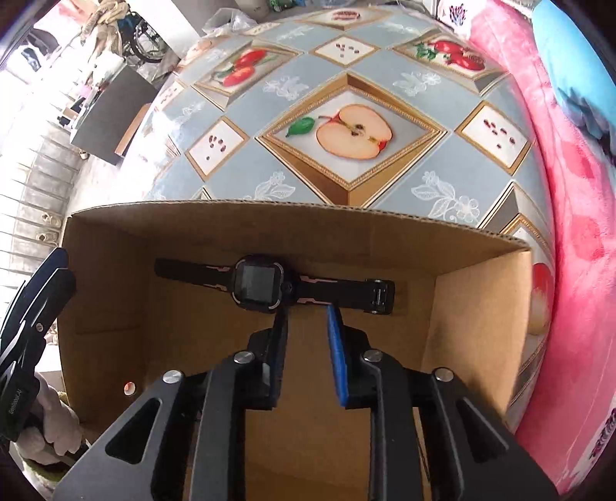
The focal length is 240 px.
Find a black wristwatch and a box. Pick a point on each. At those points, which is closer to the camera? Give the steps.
Black wristwatch: at (260, 282), depth ≈ 16.6 cm
Box: at (131, 324), depth ≈ 20.6 cm
Comparison: 16.6 < 20.6
Closer to the camera: black wristwatch
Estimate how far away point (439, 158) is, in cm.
16.4
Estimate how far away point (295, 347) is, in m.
0.173
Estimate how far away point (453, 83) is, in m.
0.165
